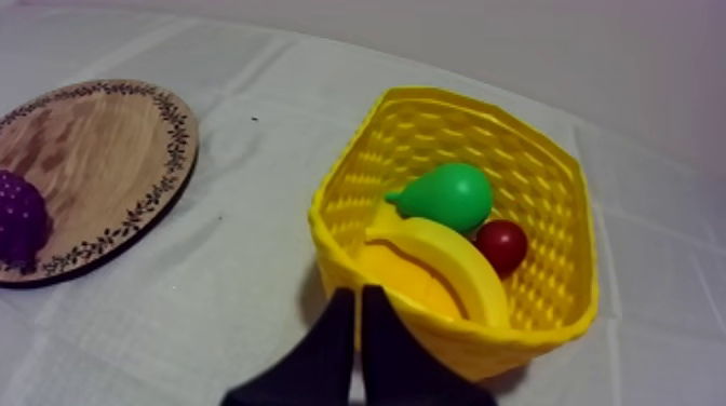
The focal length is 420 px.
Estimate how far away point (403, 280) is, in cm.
32.6
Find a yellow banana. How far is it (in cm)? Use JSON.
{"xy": [425, 239], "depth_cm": 33.0}
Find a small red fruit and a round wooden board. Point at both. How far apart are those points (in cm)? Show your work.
Small red fruit: pixel (500, 243), depth: about 32.6 cm
Round wooden board: pixel (99, 139), depth: about 36.6 cm
Difference across the image: about 40.0 cm
Depth difference = 36.6 - 32.6 = 4.0 cm
Straight-line distance = sqrt(difference across the image^2 + depth difference^2) = sqrt(40.0^2 + 4.0^2) = 40.2 cm
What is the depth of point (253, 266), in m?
0.307
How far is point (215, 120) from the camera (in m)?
0.421
